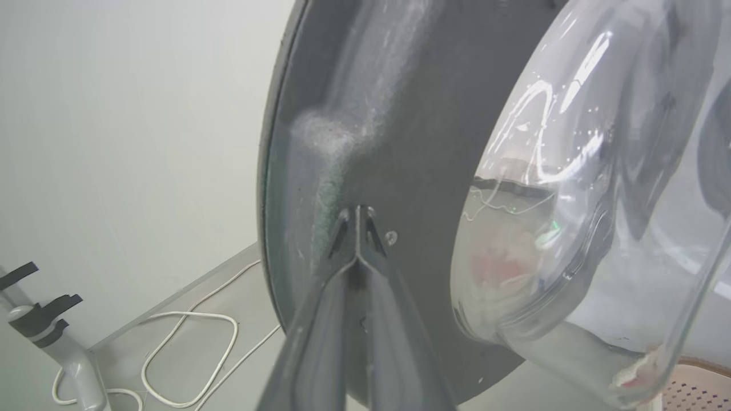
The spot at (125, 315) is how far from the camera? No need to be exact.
Approximately 73 cm
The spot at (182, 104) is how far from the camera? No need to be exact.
Approximately 64 cm
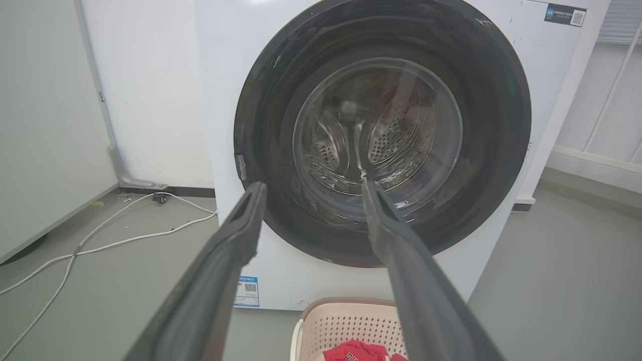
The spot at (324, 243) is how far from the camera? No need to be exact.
Approximately 50 cm
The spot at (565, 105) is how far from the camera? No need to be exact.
Approximately 99 cm
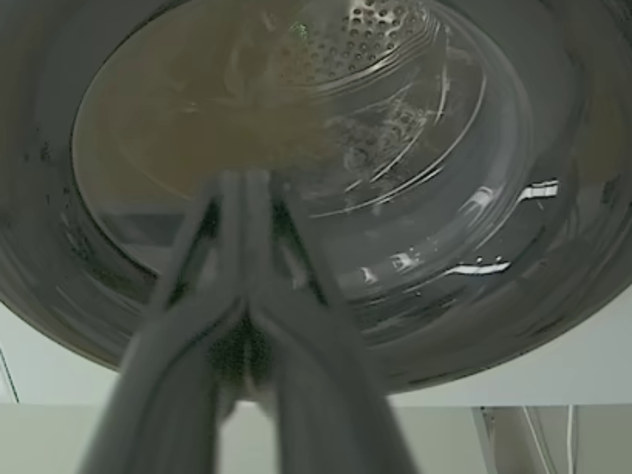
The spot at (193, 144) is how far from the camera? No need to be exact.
Approximately 53 cm
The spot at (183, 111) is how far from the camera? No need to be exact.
Approximately 51 cm
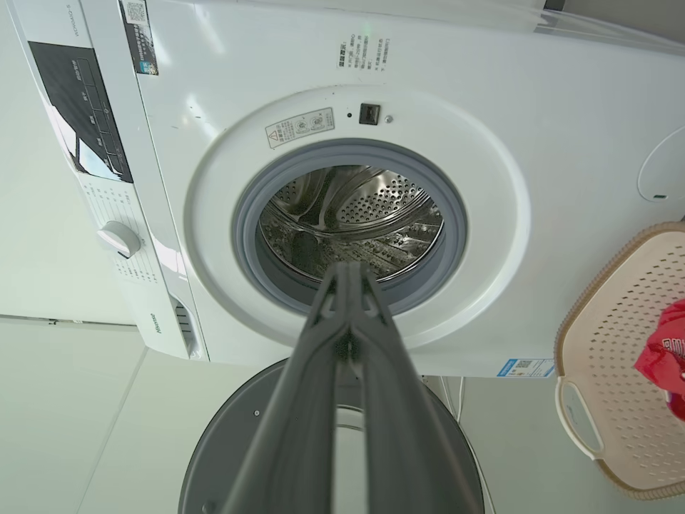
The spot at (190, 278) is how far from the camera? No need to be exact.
Approximately 54 cm
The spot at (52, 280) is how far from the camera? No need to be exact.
Approximately 126 cm
